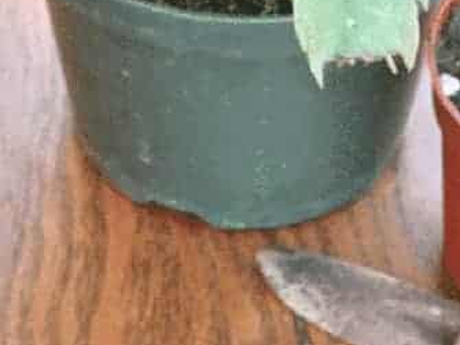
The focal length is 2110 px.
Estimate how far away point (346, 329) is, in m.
0.65
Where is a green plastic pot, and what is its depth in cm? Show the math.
Pixel: (225, 83)
Edges: (65, 70), (411, 95)
Size in the image = √((411 - 65)² + (95 - 70)²) = 347 px
Physical size ≈ 10.8 cm
Distance from the camera = focal length · physical size / size in the image = 2110 · 10.8 / 347 = 65.7 cm
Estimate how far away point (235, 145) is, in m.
0.66
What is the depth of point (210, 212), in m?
0.68
